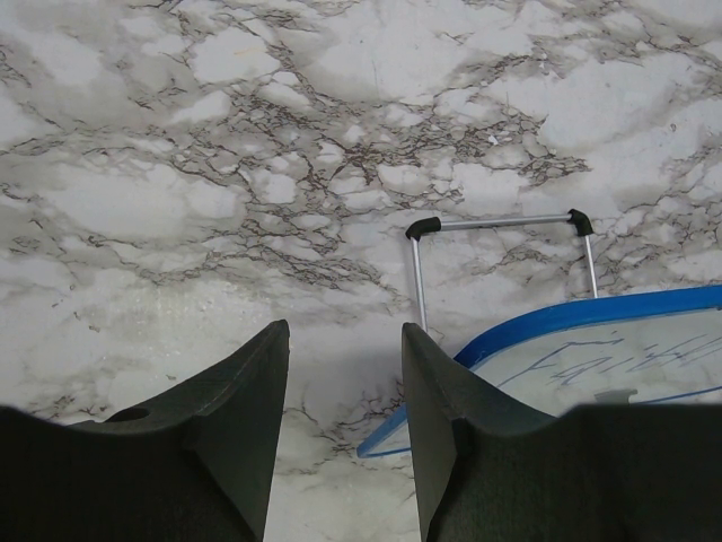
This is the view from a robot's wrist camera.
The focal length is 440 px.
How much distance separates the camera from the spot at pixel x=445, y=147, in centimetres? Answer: Somewhere near 33.5 centimetres.
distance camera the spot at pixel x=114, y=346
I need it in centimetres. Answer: I'd say 26.5 centimetres.
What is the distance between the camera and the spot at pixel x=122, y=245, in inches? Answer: It's about 10.7 inches away.
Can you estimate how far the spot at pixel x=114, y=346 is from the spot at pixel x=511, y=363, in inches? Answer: Roughly 9.4 inches in a straight line.
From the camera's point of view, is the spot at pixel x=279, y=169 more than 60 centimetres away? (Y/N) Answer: N
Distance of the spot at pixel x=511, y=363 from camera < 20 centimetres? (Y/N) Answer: Y
